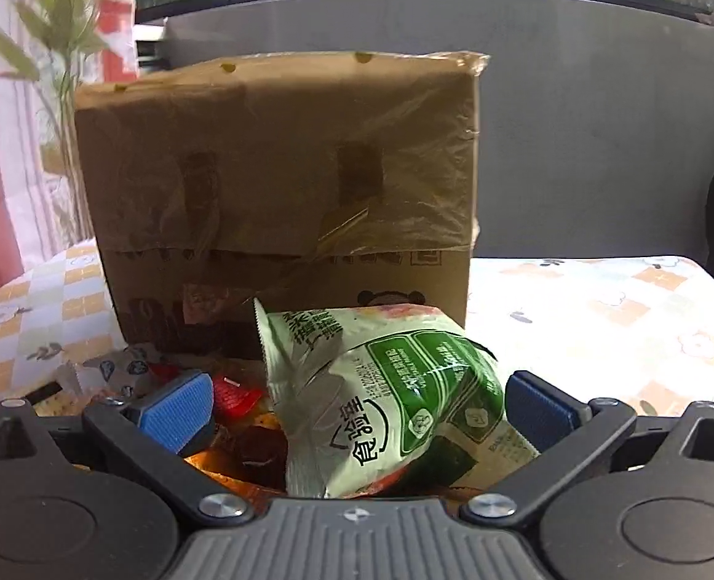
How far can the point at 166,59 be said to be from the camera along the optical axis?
135.1 cm

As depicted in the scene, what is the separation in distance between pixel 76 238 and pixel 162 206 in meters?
0.54

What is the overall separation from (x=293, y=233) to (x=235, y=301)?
0.06 m

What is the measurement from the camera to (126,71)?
76.3 centimetres

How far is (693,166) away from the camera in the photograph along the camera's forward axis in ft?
4.49

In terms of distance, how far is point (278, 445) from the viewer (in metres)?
0.25

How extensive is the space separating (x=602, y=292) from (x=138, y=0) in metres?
1.90

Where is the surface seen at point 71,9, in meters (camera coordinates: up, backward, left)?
(0.477, -0.570, 0.499)

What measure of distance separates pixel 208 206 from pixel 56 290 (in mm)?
342

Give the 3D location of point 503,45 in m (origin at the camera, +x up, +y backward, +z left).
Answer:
(0.783, -1.279, -0.479)

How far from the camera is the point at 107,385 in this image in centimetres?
29.0

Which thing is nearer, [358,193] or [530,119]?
[358,193]

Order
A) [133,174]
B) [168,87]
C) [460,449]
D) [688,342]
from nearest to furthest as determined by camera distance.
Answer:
[460,449]
[168,87]
[133,174]
[688,342]

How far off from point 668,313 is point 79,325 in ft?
1.93

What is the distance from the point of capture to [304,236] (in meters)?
0.29

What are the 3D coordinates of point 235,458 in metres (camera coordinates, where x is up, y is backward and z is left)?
(-0.095, -0.239, 0.067)

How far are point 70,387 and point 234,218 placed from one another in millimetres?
171

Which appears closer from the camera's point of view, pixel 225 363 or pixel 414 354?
pixel 414 354

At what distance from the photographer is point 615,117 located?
1341 mm

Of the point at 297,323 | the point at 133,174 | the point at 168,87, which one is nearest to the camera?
the point at 297,323

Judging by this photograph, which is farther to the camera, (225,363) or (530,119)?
(530,119)

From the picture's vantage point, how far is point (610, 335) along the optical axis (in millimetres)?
350

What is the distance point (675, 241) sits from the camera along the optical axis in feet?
4.97
